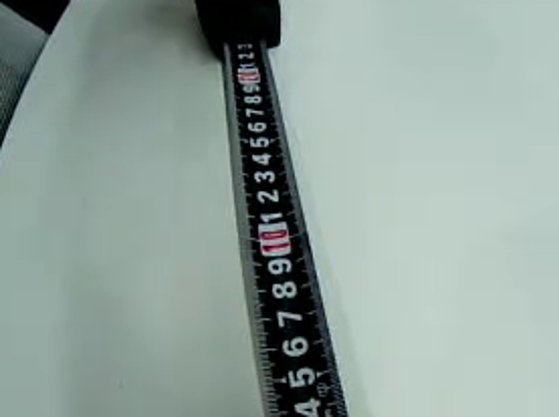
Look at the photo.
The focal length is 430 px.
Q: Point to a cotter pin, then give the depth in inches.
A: I don't see the cotter pin anywhere in the frame.
Q: Locate the blade with one point.
A: x=273, y=295
